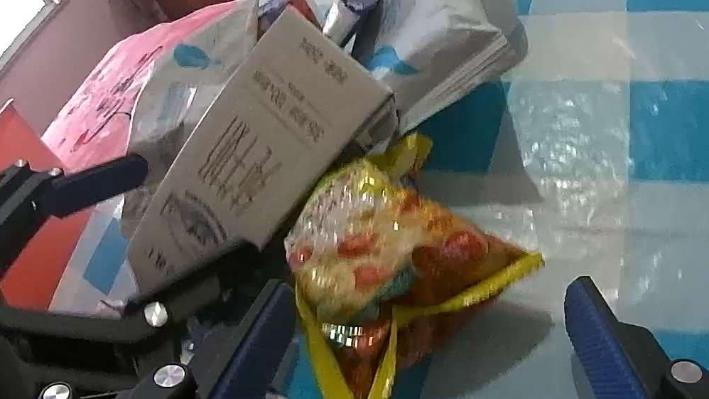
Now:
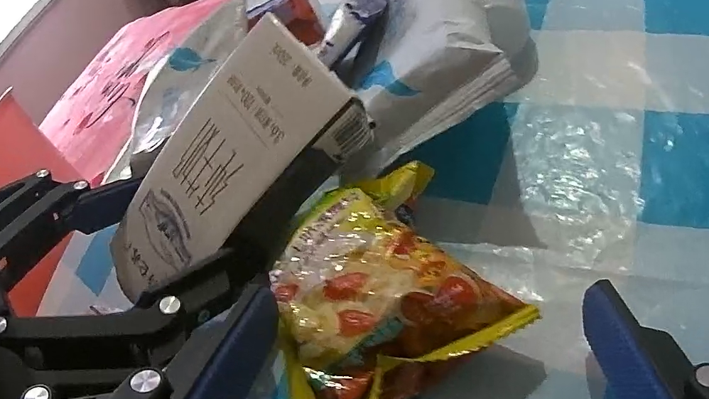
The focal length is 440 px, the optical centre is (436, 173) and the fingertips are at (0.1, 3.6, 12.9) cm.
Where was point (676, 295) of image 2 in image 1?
[671, 244]
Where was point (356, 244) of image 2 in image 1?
[366, 207]
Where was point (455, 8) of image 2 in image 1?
out of view
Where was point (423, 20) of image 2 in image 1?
[422, 6]
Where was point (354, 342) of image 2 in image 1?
[370, 295]
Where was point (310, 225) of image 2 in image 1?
[320, 194]
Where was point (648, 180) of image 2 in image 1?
[637, 142]
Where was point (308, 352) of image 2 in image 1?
[326, 310]
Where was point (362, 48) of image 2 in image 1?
[359, 38]
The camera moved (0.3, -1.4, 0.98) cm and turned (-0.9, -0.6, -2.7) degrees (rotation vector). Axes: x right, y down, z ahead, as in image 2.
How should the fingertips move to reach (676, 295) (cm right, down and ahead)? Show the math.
In image 1: (671, 244)
Lens distortion: too large to triangulate
Depth by eye ≈ 12.7 cm
Right of the camera ≈ 8.1 cm
Down from the camera ≈ 4.1 cm
From the fingertips = (right, down, depth) - fingertips = (8.1, 4.1, 12.7) - (0.1, 3.6, 12.9) = (8.0, 0.5, -0.2) cm
If I closed now, would that point be between the fingertips? no
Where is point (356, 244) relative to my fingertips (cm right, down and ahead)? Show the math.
In image 1: (366, 207)
Lens distortion: small
Without the rotation = (366, 207) rotated by (0.9, 0.6, 2.7) degrees = (369, 197)
Disparity in y = 197 - 244 = -47 px
Pixels from centre = 197 - 173 = 24 px
Depth = (focal length × move down - pixels from centre × move ahead) / disparity = (440 × (-1.4) - 24 × 0.98) / (-47) = (-616 - 23.52) / (-47) = -639.52 / (-47) = 13.6 cm
Right of the camera = (x - centre x) × depth / focal length = (356 - 436) × 13.6 / 440 = -2.5 cm
Down from the camera = (y - centre y) × depth / focal length = (244 - 173) × 13.6 / 440 = 2.2 cm
From the fingertips = (right, down, depth) - fingertips = (-2.5, 2.2, 13.6) - (0.1, 3.6, 12.9) = (-2.6, -1.4, 0.7) cm
If I closed now, would that point be between the fingertips? maybe
